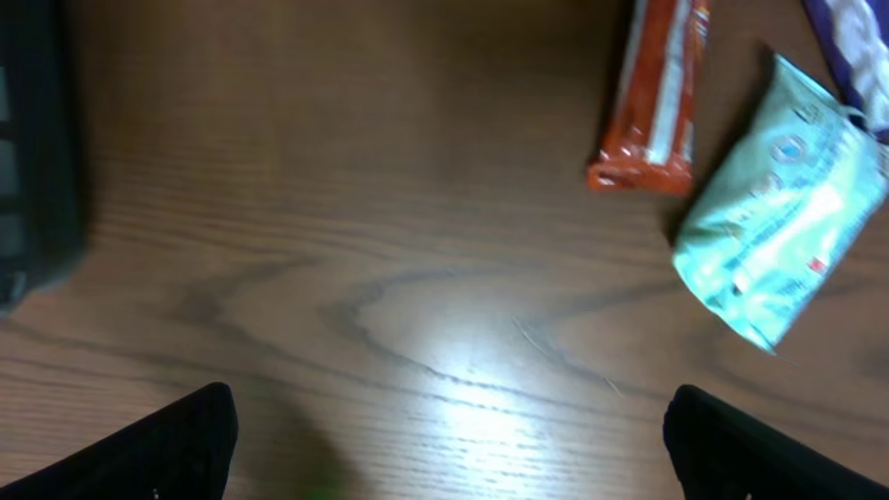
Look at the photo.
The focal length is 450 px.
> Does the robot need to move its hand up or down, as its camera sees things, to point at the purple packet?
up
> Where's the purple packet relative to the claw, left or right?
right
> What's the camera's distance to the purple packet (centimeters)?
20.9 cm
